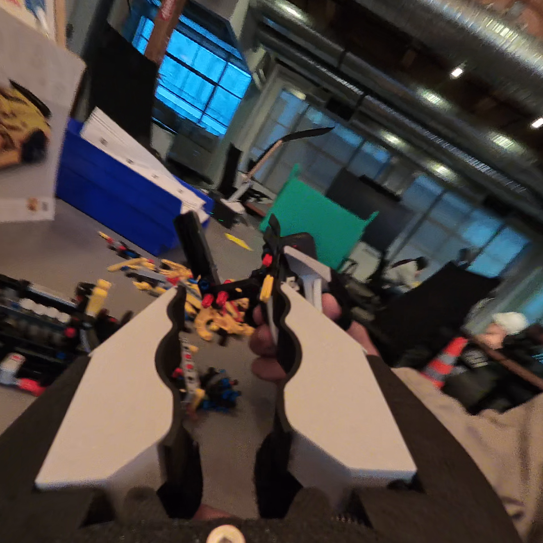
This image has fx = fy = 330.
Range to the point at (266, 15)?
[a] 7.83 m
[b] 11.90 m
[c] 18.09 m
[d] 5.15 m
d

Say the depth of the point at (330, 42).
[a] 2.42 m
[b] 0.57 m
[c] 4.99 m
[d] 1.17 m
c

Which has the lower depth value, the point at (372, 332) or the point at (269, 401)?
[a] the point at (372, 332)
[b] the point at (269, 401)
b

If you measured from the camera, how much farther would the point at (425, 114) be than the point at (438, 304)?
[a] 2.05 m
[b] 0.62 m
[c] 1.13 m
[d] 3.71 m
d

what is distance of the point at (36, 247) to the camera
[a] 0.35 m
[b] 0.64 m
a

